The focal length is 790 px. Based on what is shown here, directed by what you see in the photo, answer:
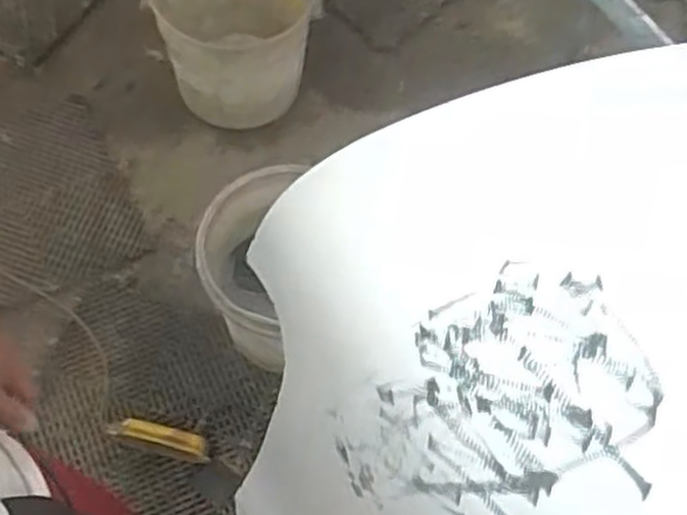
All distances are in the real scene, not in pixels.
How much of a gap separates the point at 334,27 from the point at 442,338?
1.440 meters

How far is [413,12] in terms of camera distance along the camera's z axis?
5.855 ft

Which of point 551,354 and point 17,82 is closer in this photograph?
point 551,354

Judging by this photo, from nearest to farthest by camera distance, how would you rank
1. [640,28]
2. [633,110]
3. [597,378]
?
[597,378]
[633,110]
[640,28]

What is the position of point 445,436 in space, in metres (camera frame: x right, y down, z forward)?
(0.069, 0.122, 0.529)

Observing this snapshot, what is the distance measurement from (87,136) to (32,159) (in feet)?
0.402

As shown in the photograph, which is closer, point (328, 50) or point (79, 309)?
point (79, 309)

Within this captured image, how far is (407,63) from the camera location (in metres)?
1.818

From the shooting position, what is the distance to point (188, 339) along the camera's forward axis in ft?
4.905

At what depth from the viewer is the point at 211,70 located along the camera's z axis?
1471 mm

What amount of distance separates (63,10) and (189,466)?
42.19 inches

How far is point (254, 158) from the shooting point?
1675 millimetres

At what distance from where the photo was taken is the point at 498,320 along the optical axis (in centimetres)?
51.4

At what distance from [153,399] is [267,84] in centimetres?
66.7

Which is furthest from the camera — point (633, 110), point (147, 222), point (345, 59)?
point (345, 59)

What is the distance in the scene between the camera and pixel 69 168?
163.1 centimetres

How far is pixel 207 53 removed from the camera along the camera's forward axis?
4.700 feet

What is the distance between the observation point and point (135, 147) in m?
1.663

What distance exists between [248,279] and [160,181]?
0.393 metres

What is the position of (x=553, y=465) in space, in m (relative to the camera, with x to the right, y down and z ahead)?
(0.132, 0.131, 0.493)

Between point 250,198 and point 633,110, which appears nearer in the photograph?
point 633,110

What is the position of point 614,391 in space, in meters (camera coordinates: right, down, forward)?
(0.167, 0.083, 0.484)

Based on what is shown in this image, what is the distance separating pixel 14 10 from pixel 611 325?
64.35 inches
